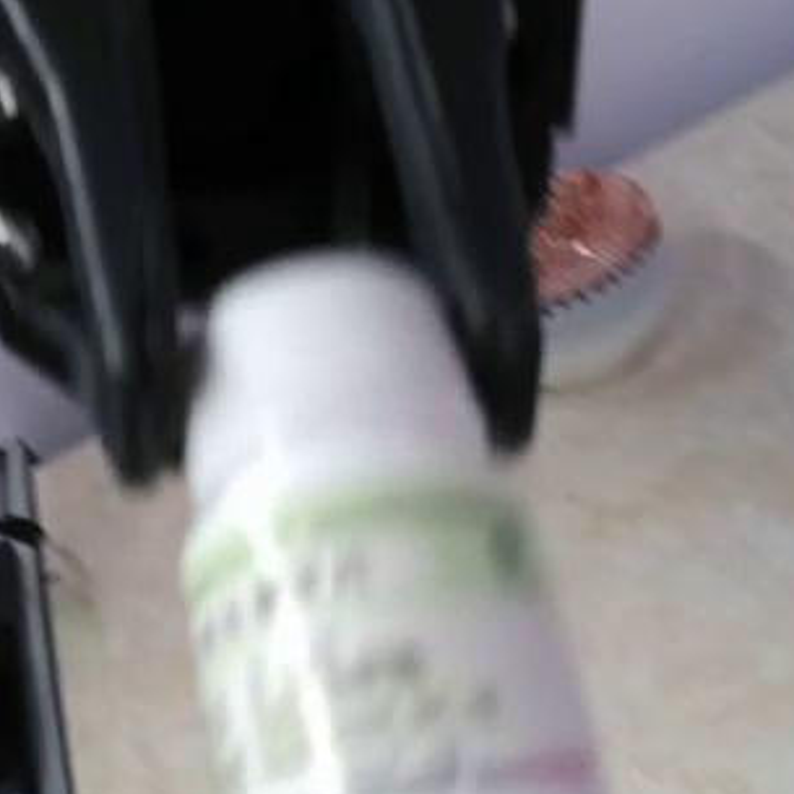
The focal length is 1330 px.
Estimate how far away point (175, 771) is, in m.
0.54
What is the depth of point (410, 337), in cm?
10.5
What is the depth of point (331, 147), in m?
0.17
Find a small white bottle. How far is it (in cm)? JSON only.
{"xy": [389, 680], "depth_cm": 8.5}
